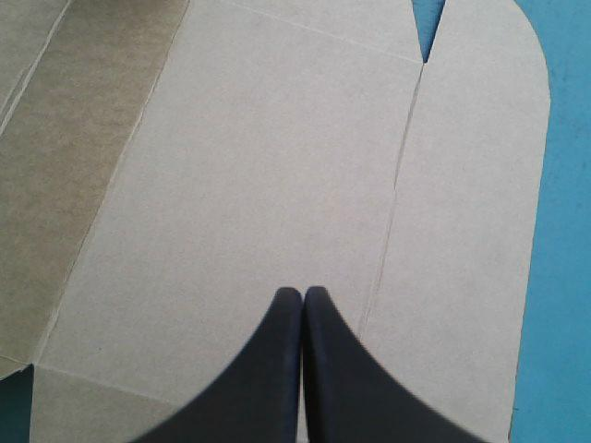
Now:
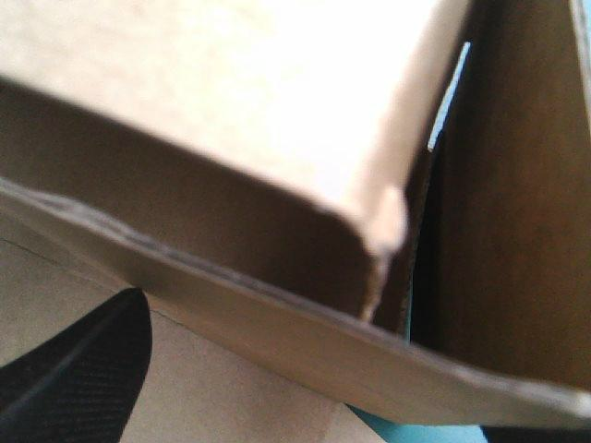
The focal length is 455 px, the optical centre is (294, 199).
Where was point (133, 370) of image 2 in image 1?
on the gripper
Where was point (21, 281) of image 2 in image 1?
out of view
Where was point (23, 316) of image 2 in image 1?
out of view
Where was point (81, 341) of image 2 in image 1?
on the gripper
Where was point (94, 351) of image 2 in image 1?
on the gripper
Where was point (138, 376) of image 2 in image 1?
on the gripper
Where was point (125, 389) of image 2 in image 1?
on the gripper
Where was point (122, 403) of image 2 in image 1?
on the gripper
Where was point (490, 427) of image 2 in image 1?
on the gripper
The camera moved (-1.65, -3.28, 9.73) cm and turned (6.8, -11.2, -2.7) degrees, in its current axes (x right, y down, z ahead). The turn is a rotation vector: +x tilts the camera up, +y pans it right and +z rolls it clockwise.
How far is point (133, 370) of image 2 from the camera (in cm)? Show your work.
Same point in image 1: it moves with the camera, so can't triangulate
Depth by eye ≈ 11.0 cm
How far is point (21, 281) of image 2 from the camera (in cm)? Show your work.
Same point in image 1: out of view, so can't triangulate
Depth by eye ≈ 25.3 cm
